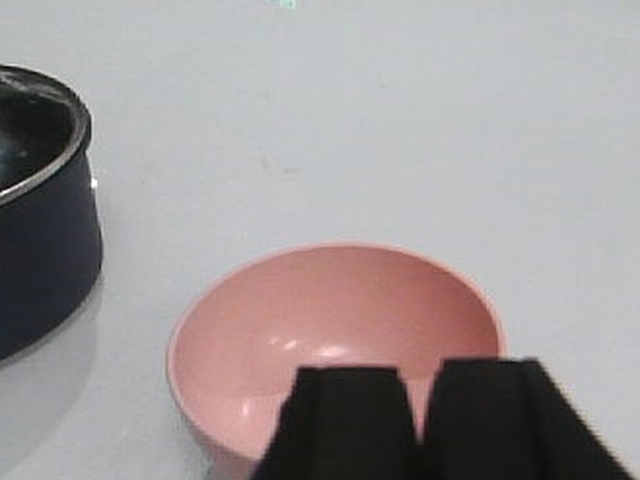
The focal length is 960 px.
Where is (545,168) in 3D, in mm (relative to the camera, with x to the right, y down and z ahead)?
(147, -47, 612)

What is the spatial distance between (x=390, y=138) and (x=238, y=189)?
11.5 cm

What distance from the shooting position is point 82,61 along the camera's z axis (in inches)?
29.70

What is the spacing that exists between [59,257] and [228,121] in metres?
0.227

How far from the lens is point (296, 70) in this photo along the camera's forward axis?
2.420 feet

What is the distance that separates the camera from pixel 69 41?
786 mm

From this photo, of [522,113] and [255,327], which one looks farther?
[522,113]

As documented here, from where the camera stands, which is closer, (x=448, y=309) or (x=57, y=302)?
(x=448, y=309)

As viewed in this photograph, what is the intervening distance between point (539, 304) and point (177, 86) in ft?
1.127

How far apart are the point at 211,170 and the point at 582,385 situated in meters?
0.279

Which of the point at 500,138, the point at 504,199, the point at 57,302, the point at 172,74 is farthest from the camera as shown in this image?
the point at 172,74

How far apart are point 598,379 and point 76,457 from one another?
237 mm

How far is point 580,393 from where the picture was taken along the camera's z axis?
1.463 feet

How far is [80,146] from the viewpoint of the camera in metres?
0.467

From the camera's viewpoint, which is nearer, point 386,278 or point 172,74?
point 386,278

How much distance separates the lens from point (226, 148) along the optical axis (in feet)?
2.098

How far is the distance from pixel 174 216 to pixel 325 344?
0.561 feet

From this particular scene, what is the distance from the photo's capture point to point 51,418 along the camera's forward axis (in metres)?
0.443

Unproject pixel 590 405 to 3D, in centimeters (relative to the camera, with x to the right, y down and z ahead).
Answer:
(12.4, 7.6, 44.0)

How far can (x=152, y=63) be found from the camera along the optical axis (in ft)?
2.460

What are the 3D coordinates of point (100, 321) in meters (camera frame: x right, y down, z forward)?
(-0.109, 0.040, 0.496)

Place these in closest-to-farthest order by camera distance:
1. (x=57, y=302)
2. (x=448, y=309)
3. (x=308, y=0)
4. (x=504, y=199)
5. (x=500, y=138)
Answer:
(x=448, y=309), (x=57, y=302), (x=504, y=199), (x=500, y=138), (x=308, y=0)

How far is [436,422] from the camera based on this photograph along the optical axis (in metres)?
0.105
